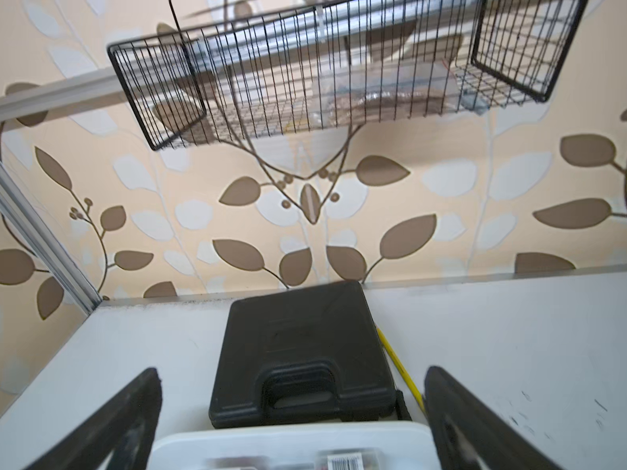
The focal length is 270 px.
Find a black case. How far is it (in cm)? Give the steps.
Location: (298, 330)
Opposite edges: (219, 358), (384, 350)
Size in pixels = √((384 − 219)² + (358 − 350)²) = 165 px
Actual size ≈ 23.4 cm
Depth = focal length × actual size / size in pixels = 270 × 23.4 / 165 = 38.3 cm
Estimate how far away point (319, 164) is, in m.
0.438
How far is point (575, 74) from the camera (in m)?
0.340
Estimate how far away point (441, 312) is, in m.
0.446
